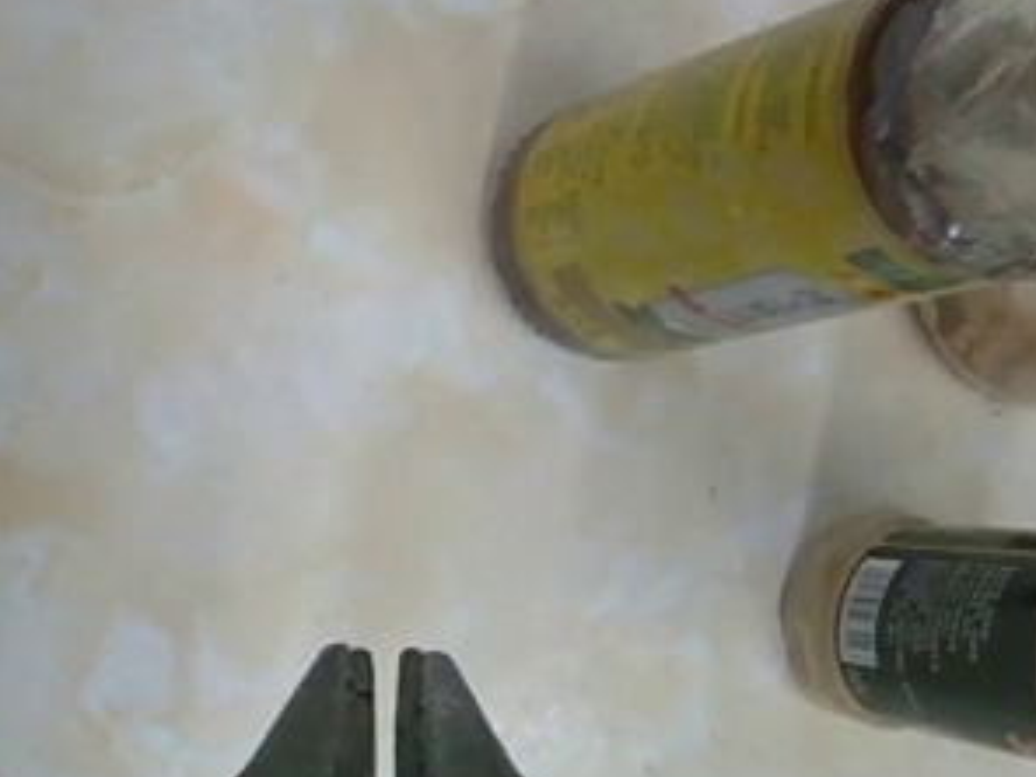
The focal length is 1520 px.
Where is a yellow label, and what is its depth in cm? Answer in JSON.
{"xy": [691, 225], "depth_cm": 20.0}
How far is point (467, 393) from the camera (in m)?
0.26
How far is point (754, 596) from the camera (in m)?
0.28
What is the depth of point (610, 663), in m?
0.27
